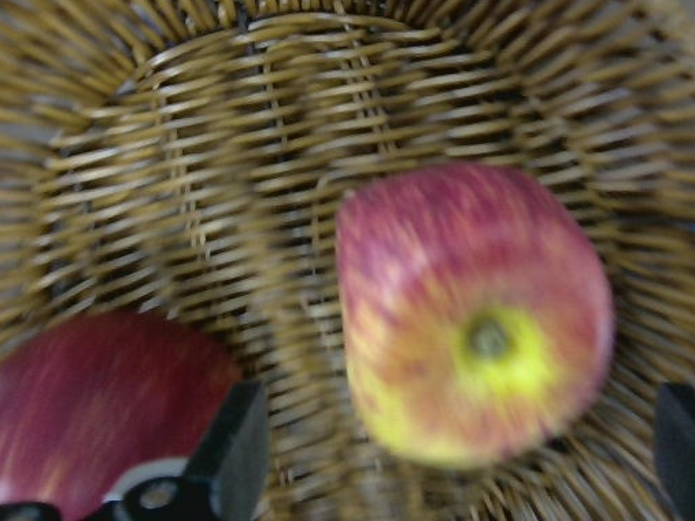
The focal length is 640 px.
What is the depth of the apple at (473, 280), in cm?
14.6
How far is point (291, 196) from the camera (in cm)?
19.6
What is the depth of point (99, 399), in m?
0.153
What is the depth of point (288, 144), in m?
0.192
